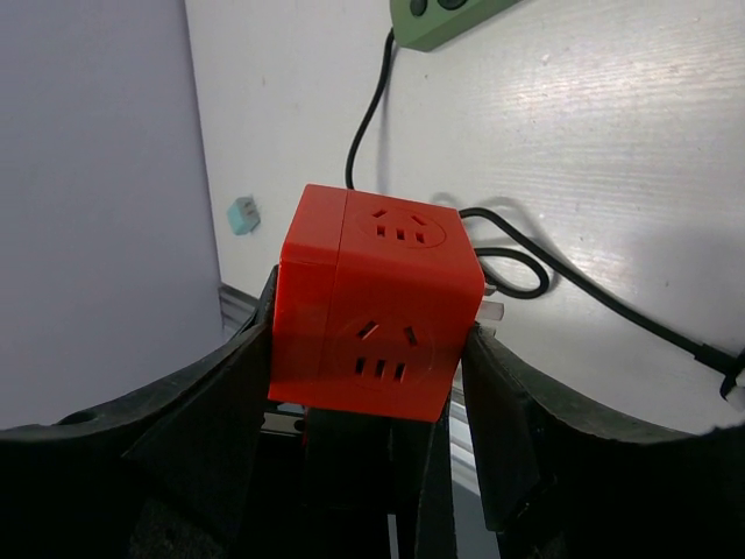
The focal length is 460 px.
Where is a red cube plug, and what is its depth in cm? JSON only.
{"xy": [381, 278], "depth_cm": 12.5}
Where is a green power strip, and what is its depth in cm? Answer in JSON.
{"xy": [425, 23], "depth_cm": 34.2}
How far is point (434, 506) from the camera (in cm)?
17.3
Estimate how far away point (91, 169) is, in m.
0.660
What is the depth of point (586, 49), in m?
0.288
